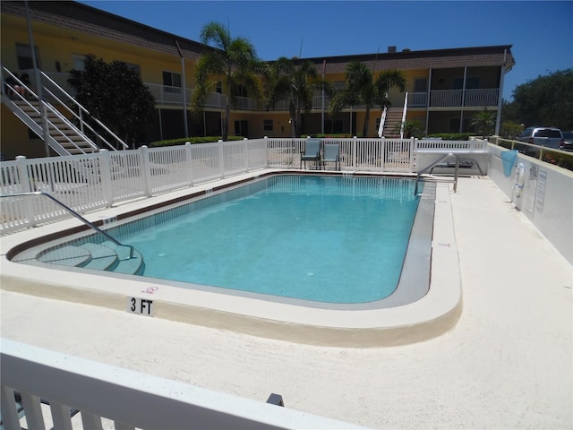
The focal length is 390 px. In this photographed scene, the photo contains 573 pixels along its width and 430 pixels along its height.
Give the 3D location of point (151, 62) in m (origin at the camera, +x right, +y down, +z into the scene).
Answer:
(-7.39, -8.37, 21.52)

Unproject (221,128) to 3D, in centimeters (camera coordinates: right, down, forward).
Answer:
(-450, -599, 2719)

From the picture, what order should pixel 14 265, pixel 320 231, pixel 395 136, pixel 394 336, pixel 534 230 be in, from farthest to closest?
pixel 395 136
pixel 320 231
pixel 534 230
pixel 14 265
pixel 394 336

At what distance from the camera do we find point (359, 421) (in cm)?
252

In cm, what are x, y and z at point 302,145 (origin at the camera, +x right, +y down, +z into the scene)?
(66, -292, 1653)

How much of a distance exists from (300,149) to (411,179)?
16.0 ft

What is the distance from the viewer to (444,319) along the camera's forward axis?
3.60m

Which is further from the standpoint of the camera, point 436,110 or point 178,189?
point 436,110

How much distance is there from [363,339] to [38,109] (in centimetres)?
1422

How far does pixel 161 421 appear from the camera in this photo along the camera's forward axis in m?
1.05

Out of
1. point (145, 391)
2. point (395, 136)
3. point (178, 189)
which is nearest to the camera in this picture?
point (145, 391)

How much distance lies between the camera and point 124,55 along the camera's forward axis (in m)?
19.6

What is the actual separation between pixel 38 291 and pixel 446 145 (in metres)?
13.8

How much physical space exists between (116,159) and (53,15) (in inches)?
353

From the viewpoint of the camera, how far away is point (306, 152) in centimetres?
1639

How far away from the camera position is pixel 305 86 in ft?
76.3

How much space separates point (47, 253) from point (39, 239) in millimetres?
625

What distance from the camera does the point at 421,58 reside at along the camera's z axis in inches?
981

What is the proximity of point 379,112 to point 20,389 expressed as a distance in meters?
27.8

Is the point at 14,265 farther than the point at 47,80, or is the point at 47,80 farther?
the point at 47,80

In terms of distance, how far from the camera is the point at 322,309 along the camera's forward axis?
3.83 meters

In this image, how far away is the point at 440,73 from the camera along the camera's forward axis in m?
26.4

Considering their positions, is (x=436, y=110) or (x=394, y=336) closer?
(x=394, y=336)
